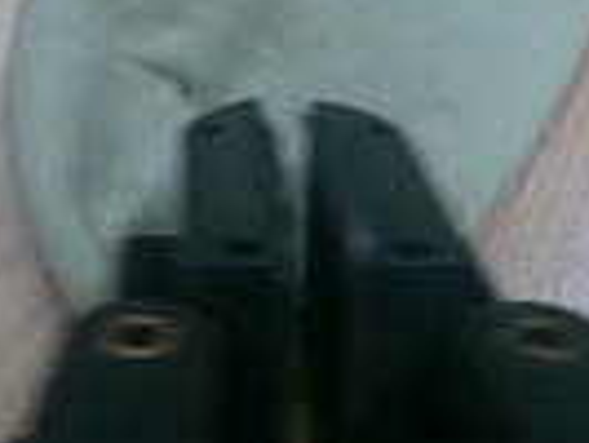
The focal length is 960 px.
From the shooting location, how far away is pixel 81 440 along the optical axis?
0.06 meters

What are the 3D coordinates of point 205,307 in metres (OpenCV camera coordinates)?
(-0.007, 0.007, 0.079)

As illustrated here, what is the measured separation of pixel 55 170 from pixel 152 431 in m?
0.04

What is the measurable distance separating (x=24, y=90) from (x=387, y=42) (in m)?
0.04

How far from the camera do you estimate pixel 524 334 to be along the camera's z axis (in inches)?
2.95

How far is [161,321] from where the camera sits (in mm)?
74

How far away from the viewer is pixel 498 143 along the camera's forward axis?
119mm

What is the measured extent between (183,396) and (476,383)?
0.02 metres

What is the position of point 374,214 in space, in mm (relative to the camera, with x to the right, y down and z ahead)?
(7, -1, 83)

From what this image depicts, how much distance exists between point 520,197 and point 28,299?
0.197 ft

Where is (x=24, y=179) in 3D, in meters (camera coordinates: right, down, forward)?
(-0.028, -0.004, 0.098)

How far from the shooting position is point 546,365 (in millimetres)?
71

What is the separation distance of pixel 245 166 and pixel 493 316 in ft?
0.09

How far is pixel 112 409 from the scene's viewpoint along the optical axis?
2.53 inches

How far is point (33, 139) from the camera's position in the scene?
3.79 inches

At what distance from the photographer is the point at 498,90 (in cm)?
12.2

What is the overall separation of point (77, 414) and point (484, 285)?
0.03m

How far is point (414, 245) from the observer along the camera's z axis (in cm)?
8.0
